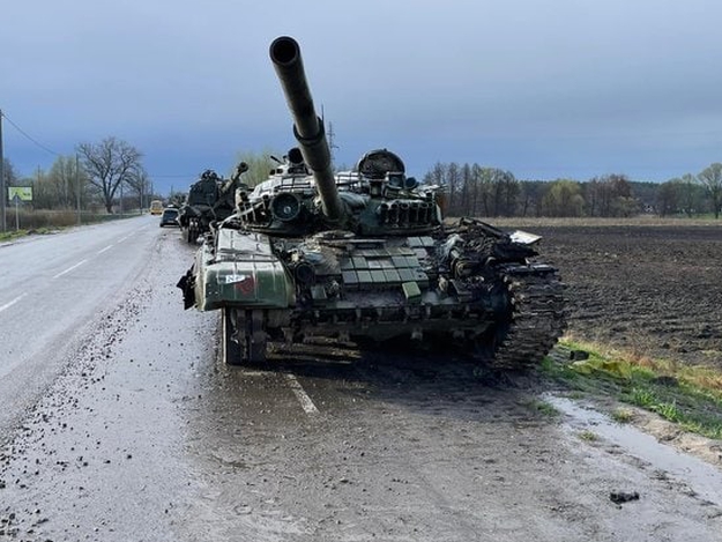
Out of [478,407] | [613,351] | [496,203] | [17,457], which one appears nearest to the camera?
[17,457]

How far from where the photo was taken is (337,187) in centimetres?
983

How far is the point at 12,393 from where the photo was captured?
730 centimetres

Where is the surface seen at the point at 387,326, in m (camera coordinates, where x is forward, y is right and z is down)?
(7.76, 0.26, 0.53)

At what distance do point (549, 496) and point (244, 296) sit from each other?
11.4ft

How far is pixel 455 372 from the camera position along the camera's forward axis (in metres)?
8.20

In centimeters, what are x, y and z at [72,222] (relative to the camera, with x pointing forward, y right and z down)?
(6384, -2263, -380)

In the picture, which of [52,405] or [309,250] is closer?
[52,405]

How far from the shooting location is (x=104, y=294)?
1478 centimetres

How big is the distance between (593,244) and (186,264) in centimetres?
1991

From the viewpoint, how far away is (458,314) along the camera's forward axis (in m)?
7.78

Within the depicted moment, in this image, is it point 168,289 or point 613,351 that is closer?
point 613,351

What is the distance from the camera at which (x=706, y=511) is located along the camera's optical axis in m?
4.55

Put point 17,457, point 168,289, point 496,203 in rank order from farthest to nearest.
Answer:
point 496,203 → point 168,289 → point 17,457

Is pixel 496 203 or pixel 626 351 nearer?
pixel 626 351

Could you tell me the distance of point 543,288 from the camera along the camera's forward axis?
7519 millimetres

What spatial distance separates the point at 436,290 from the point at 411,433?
2221 millimetres

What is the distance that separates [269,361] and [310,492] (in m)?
3.78

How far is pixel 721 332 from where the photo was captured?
502 inches

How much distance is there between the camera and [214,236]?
33.3ft

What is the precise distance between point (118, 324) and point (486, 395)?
6.01m

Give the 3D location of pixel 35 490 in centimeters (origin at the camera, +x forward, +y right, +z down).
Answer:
(487, -195, 131)

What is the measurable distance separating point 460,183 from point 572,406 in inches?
2881
